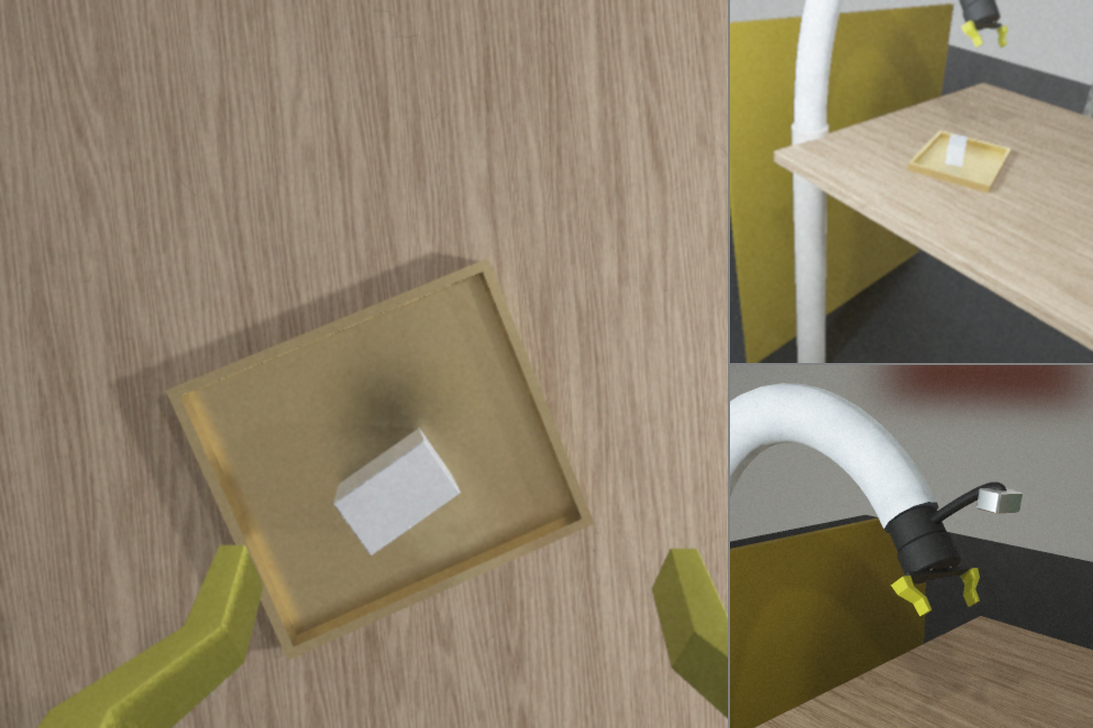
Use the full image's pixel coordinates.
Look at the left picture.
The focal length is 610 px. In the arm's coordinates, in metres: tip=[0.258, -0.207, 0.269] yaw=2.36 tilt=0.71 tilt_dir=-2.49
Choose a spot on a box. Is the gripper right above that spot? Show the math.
Box: pixel (395, 492)
Where the gripper would land if it went straight down: (405, 405)
Error right in the image ≈ -0.008 m
Error up in the image ≈ -0.046 m
Image right, in the arm's axes = (cos(yaw), sin(yaw)) = (cos(2.36), sin(2.36)) = (-0.710, 0.704)
Image up, in the arm's axes = (-sin(yaw), cos(yaw)) = (-0.704, -0.710)
Move = error right × image right + error up × image up = -0.008 × (-0.710, 0.704) + (-0.046) × (-0.704, -0.710) = (0.038, 0.027) m
New position = tip + move = (0.258, -0.207) + (0.038, 0.027) = (0.296, -0.180) m
Length of the move = √(0.038² + 0.027²) = 0.047 m
Lined up (within 0.02 m)? 0.047 ≥ 0.02, so no
